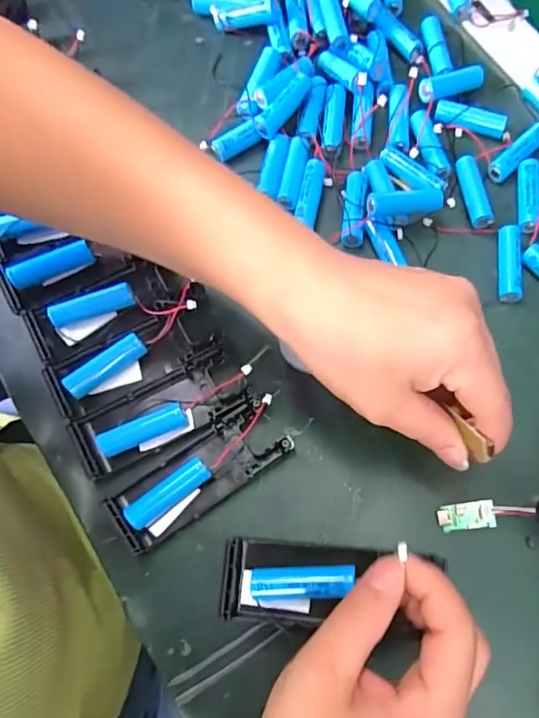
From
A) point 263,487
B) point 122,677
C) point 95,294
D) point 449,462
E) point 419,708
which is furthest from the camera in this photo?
point 122,677

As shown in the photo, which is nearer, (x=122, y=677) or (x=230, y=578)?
(x=230, y=578)

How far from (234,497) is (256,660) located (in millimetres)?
89

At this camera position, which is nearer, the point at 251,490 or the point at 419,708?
the point at 419,708

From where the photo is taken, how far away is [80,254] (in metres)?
0.355

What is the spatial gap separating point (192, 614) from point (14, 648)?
0.081m

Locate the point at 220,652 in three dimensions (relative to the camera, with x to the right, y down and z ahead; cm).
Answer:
(-2.4, 15.8, 25.9)

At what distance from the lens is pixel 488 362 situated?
0.184 meters

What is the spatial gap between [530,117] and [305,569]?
13.32 inches

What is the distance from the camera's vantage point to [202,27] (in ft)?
1.425

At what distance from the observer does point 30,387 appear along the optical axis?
1.139 ft

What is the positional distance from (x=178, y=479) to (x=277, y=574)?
0.286ft

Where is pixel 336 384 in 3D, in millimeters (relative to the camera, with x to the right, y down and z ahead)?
(30, 12, 206)

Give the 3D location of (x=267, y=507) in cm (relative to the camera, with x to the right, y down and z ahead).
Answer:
(0.2, 8.8, 28.7)

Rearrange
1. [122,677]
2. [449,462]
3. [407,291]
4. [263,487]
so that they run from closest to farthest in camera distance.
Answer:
1. [407,291]
2. [449,462]
3. [263,487]
4. [122,677]

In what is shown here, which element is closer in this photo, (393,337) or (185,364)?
(393,337)

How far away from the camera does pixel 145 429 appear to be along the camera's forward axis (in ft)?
0.985

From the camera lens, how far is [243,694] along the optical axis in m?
0.249

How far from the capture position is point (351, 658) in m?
0.166

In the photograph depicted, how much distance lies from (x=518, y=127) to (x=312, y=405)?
25.1 centimetres

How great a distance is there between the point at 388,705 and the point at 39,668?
0.554ft

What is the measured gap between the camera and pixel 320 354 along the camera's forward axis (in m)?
0.202

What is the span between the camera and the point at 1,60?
0.801ft
